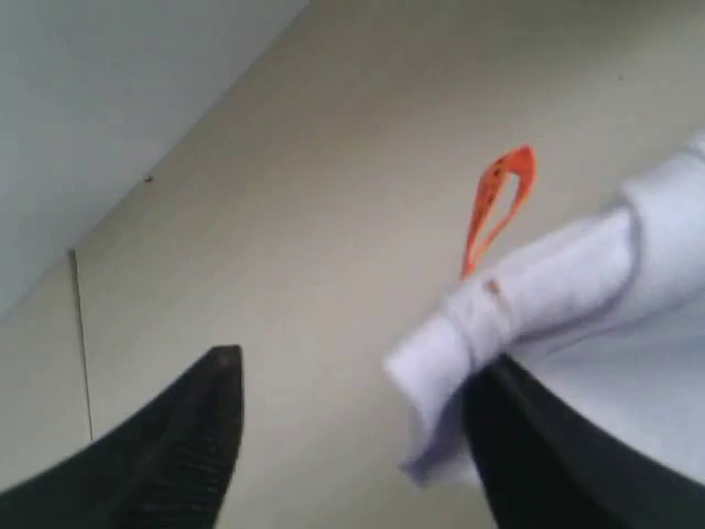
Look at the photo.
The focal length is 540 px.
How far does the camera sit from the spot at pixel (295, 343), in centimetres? It's about 33.3 centimetres away.
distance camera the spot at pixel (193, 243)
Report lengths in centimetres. Estimated at 42.5 centimetres.
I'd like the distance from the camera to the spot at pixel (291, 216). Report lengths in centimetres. That's 37.0 centimetres.
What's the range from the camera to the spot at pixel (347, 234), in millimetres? 336 millimetres, roughly.
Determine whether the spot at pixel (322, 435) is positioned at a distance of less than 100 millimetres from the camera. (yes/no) no
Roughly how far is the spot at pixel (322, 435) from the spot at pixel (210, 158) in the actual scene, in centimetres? My estimate is 24.8 centimetres.
